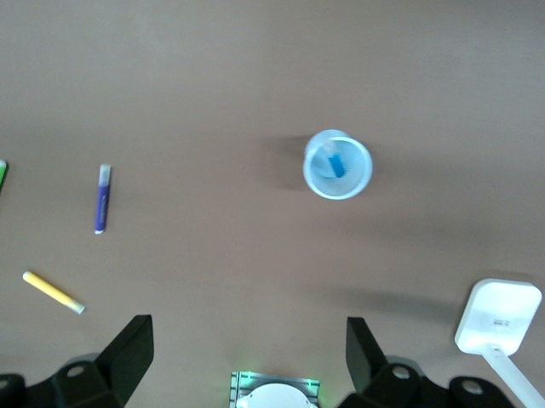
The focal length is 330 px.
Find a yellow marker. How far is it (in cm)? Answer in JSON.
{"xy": [29, 276], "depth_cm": 64.9}
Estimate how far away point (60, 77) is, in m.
0.521
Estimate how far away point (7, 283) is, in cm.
66.8
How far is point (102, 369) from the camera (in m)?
0.113
